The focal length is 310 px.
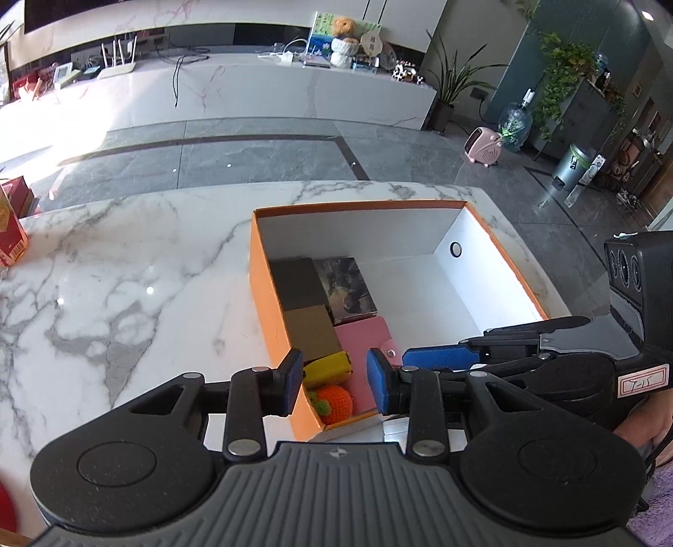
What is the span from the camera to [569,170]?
2037 mm

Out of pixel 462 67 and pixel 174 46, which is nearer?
pixel 174 46

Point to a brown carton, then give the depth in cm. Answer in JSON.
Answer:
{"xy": [313, 335], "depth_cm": 30.9}

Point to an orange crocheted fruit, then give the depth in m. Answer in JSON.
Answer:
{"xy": [335, 402], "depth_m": 0.276}

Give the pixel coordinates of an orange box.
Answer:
(263, 290)

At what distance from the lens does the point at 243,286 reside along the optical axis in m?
0.377

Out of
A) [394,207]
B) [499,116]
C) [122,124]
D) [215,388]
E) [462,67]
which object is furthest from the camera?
[499,116]

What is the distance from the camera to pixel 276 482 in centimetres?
4.9

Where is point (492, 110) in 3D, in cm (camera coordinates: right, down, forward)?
(128.2, -141.2, 207.8)

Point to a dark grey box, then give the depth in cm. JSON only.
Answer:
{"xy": [297, 284], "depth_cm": 35.3}

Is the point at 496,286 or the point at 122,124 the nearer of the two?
the point at 496,286

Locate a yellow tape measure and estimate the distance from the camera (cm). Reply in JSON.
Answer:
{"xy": [328, 368], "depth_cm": 28.6}

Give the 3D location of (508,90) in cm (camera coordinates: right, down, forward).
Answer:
(138.4, -154.2, 191.6)

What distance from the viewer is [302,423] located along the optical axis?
0.764 ft

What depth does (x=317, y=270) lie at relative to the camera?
15.22 inches

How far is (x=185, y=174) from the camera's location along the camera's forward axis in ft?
3.554

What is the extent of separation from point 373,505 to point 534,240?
1.766 m

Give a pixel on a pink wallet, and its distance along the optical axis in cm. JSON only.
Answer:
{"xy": [358, 343], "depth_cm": 34.3}

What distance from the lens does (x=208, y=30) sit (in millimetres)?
1173

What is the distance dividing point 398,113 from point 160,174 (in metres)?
1.379

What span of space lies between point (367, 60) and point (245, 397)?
190.1 centimetres

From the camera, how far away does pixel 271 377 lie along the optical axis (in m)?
0.105
